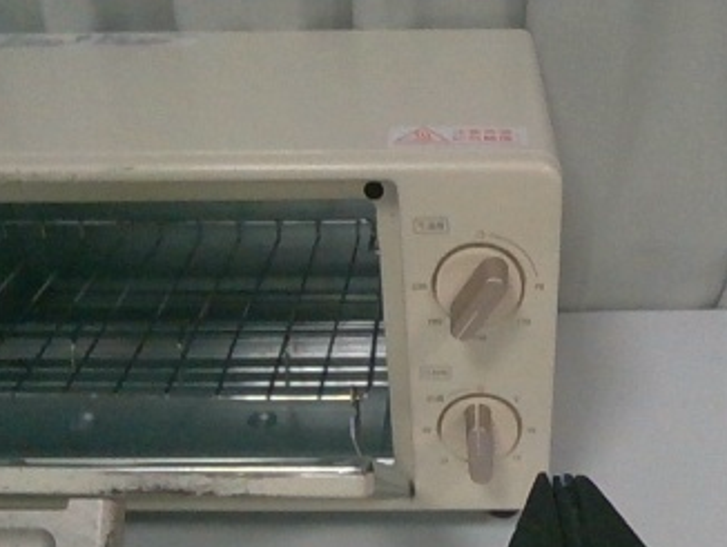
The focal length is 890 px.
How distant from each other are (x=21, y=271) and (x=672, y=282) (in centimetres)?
42.4

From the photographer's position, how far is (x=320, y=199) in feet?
1.153

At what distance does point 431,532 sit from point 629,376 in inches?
7.18

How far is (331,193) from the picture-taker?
347mm

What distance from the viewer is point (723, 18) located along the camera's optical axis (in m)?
0.494

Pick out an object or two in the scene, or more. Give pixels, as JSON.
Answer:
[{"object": "oven", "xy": [168, 128]}]

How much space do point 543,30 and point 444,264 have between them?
212mm

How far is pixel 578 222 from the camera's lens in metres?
0.575

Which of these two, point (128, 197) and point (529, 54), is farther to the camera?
point (529, 54)

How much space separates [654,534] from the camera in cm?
43.5

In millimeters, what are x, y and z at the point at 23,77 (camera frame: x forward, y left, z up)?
(458, 167, 97)

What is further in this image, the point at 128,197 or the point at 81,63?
the point at 81,63

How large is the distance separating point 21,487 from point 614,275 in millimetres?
424

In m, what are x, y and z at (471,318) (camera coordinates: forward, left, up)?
(0.343, -0.042, -0.017)

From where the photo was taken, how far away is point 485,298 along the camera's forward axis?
0.342 meters

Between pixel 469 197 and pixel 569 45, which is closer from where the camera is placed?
pixel 469 197

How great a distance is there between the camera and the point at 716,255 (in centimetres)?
58.0

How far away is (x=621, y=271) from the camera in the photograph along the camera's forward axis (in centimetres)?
59.7
